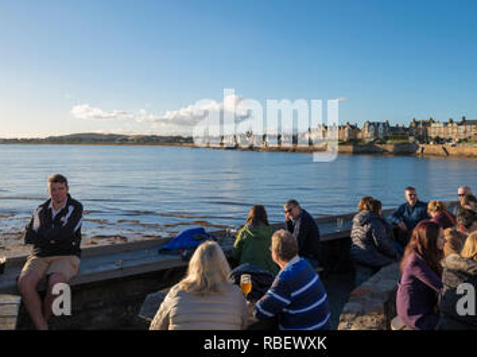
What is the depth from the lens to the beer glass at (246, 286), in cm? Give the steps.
Opposite edges: (246, 274), (246, 296)
Physical span across the view ~ 21.3 cm
Span in pixels = 296 - 274 = 22 px
Focal length ~ 400 px
Depth = focal length * physical span / span in pixels = 400 * 21.3 / 22 = 387.3 cm
